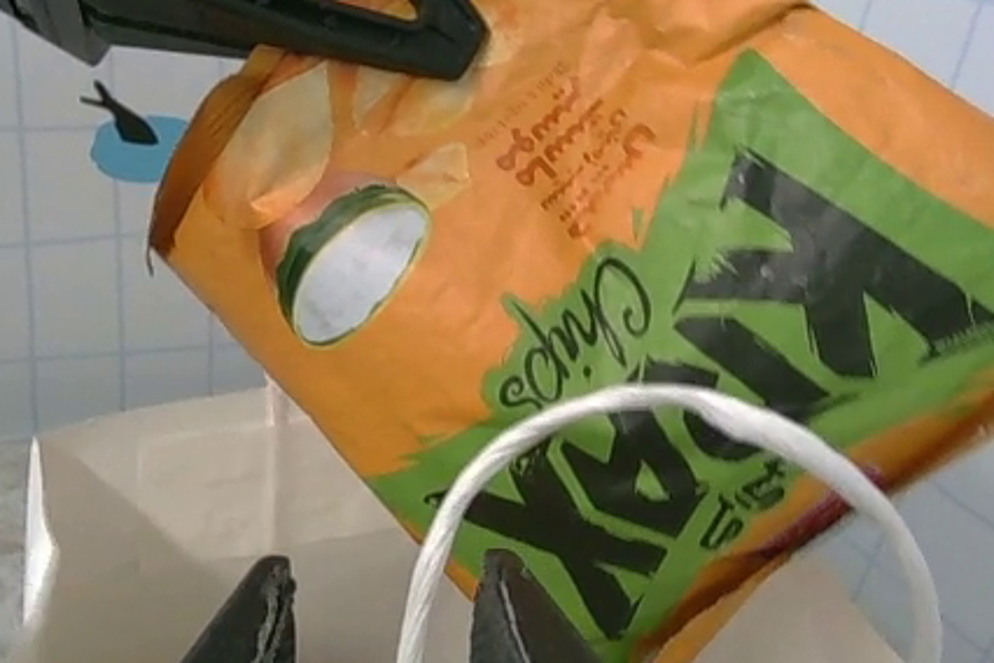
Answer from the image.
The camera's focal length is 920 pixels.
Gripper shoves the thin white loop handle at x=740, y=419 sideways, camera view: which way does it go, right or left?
right
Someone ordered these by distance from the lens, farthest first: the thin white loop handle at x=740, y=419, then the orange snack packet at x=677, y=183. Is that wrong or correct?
wrong
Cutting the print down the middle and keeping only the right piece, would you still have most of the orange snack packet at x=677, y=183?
yes
